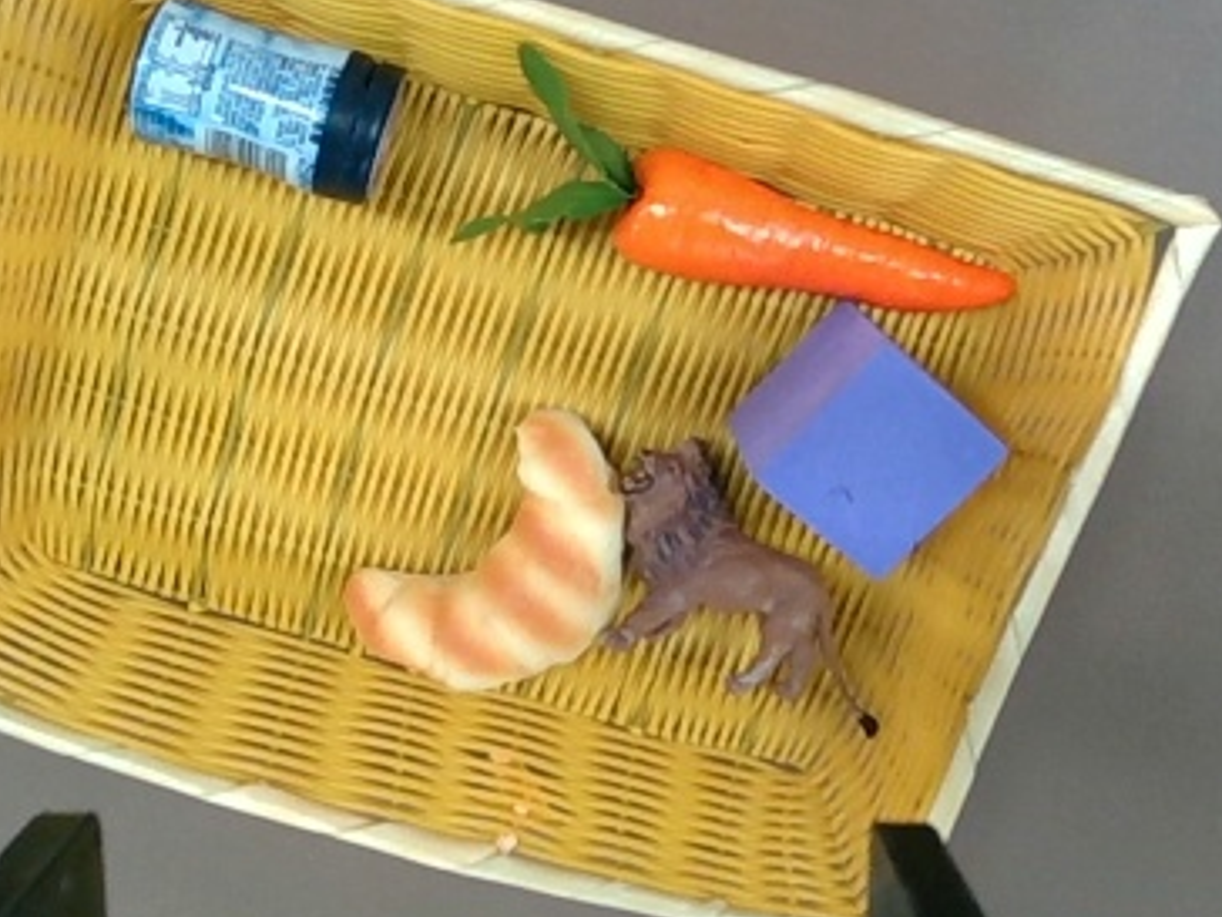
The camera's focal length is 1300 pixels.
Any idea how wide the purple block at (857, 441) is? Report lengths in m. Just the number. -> 0.078
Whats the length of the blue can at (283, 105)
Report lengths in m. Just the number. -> 0.080
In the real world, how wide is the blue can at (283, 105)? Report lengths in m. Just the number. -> 0.043
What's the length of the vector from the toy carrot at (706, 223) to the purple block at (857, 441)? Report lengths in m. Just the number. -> 0.087
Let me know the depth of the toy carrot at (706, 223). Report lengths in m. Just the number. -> 0.429
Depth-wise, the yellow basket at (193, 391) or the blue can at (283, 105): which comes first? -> blue can
